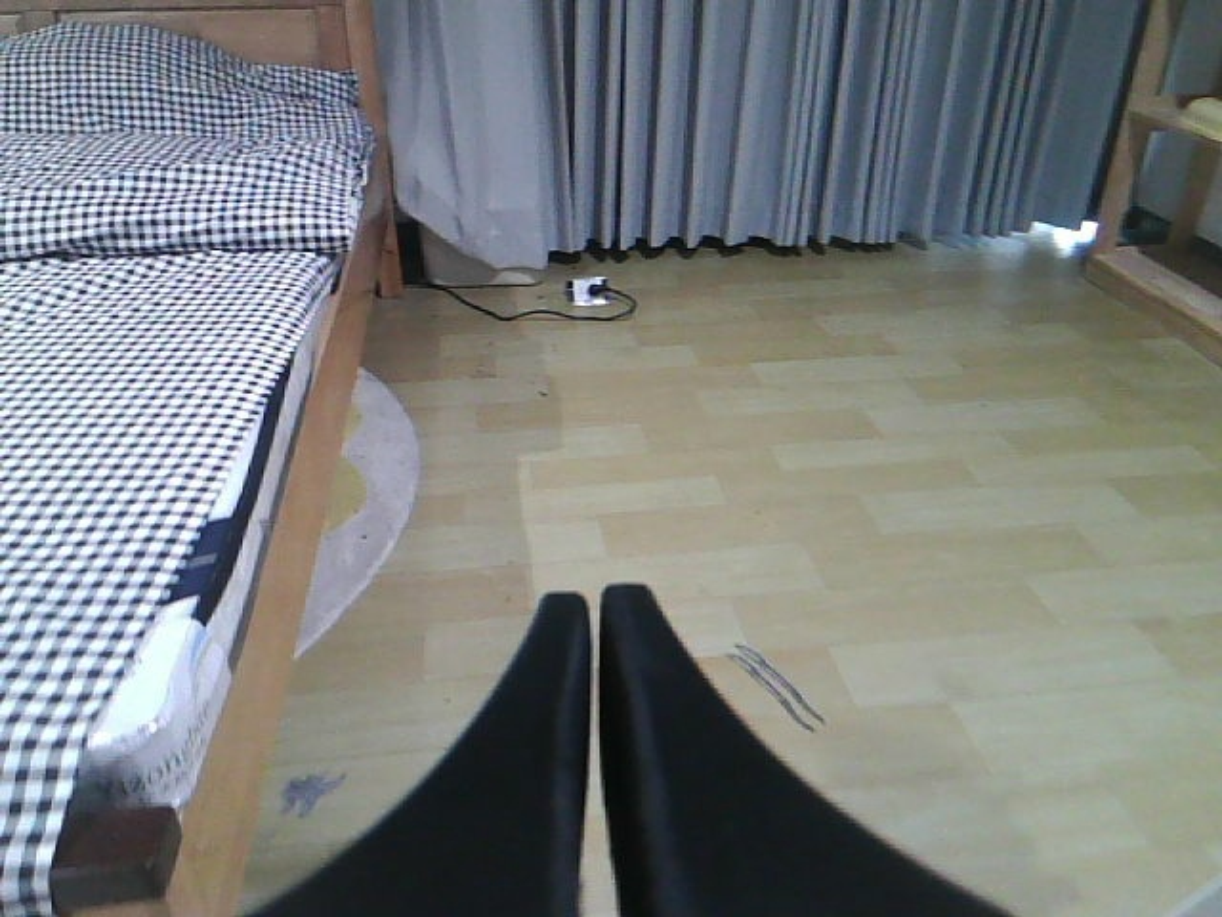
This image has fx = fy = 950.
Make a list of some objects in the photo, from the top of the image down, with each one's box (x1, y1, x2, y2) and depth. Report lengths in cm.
1. wooden bed: [0, 0, 401, 917], 64.5 cm
2. gray curtain: [378, 0, 1140, 267], 251.9 cm
3. wooden shelf: [1085, 0, 1222, 365], 254.2 cm
4. checkered blanket: [0, 23, 372, 260], 179.0 cm
5. checkered blanket: [0, 252, 334, 915], 111.8 cm
6. white power strip: [565, 277, 609, 306], 261.6 cm
7. round rug: [296, 369, 420, 657], 177.8 cm

